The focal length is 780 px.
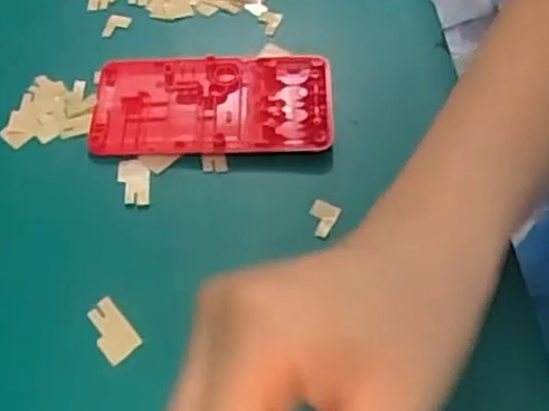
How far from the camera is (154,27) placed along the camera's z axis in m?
0.434

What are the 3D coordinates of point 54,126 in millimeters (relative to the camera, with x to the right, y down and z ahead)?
(-115, -41, 395)

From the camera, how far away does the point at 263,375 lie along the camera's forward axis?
19.9 cm

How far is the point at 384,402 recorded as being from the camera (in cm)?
20.9

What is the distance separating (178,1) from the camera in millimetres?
444

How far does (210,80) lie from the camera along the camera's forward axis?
1.320 feet

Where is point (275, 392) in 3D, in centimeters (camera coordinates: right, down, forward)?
(-0.1, 4.5, 19.9)

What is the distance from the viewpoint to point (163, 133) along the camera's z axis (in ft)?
1.253

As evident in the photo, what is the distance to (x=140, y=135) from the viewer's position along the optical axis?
0.381m

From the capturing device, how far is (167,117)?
0.390 metres

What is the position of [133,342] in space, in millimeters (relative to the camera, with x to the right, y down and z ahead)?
(-61, 57, 337)

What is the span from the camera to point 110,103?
0.396 metres
